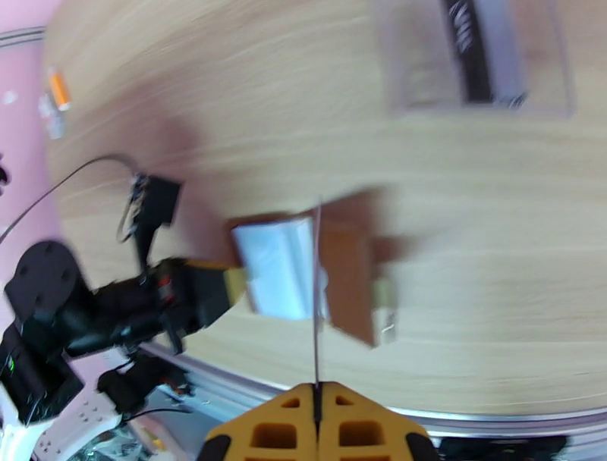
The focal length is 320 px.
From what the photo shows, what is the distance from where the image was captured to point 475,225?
21.6 cm

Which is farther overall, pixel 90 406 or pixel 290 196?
pixel 90 406

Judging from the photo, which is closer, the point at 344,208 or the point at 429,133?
the point at 429,133

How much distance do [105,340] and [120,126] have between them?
0.27m

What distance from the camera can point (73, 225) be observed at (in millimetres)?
488

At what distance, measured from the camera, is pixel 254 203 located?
0.29 meters

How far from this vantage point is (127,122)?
1.063ft

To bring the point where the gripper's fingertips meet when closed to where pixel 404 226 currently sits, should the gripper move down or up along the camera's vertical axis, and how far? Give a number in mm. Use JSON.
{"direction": "up", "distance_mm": 58}

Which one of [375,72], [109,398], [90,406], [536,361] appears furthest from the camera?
[109,398]

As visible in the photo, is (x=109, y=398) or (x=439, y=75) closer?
(x=439, y=75)

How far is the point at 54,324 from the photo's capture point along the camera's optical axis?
148 millimetres

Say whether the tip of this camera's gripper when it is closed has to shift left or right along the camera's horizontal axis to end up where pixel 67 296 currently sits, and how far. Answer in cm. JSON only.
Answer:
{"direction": "left", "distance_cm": 15.7}

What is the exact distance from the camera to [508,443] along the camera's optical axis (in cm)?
26.8

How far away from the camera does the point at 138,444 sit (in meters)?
0.79

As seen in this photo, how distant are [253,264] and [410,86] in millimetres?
209

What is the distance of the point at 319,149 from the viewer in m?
0.24

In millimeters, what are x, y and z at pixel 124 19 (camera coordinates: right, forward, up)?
(-241, 270, 280)

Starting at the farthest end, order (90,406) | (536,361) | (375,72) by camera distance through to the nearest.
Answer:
(90,406) → (536,361) → (375,72)

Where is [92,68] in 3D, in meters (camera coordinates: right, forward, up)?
(-0.323, 0.322, 0.248)

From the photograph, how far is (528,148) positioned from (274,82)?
203mm

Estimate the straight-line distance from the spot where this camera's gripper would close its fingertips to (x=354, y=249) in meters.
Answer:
0.15

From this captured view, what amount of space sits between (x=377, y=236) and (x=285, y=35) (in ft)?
0.60

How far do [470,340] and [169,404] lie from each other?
2.092 feet

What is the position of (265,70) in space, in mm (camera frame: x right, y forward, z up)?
(-40, 236, 139)

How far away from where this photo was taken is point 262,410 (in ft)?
0.24

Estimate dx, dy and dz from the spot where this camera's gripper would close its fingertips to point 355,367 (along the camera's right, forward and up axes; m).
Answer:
(0.042, 0.225, -0.087)

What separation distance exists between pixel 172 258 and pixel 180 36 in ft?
0.74
